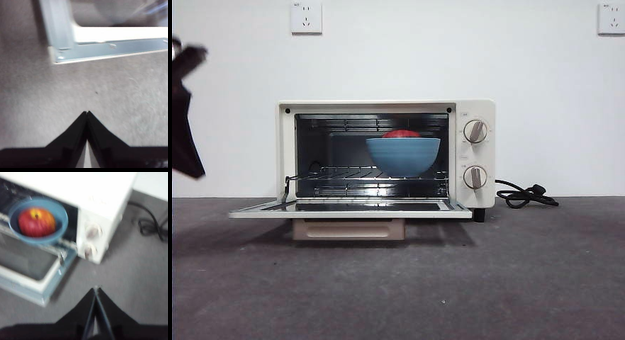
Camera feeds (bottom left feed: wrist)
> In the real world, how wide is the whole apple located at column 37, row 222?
7.4cm
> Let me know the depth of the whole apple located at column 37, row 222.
33.2cm
